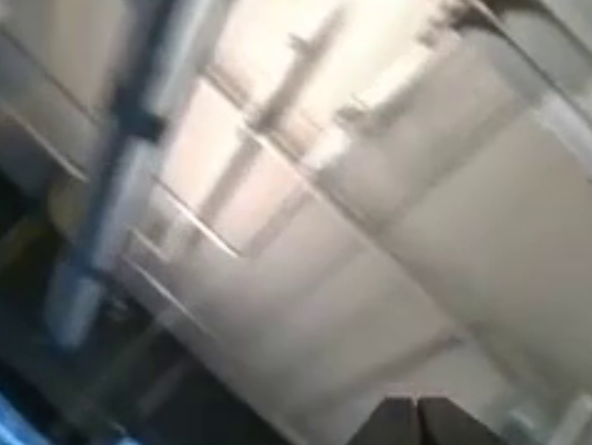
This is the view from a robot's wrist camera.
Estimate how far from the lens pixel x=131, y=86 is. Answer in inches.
84.1
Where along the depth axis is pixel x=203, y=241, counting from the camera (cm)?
389.4
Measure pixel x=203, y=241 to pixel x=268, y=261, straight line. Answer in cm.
40.5
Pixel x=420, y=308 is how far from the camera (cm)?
316.7
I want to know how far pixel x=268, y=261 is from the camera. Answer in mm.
3653
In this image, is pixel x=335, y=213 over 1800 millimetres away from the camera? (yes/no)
yes
